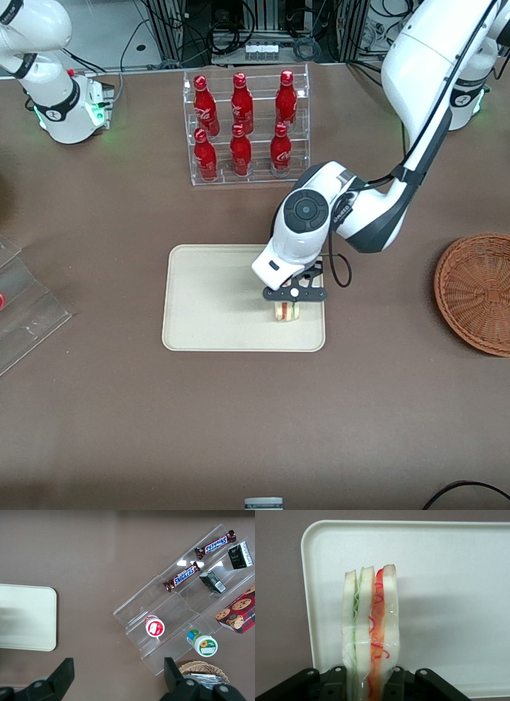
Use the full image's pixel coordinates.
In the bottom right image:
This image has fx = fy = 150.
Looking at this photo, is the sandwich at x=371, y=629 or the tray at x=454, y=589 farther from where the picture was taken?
the tray
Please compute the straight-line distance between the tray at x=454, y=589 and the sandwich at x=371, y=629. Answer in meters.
0.164 m
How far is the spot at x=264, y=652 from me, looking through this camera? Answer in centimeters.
22.8 cm
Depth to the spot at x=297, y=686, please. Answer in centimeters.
9.3 cm
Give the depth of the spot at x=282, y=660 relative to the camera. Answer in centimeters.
23.2 cm
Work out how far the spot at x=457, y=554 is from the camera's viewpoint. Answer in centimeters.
21.7 cm
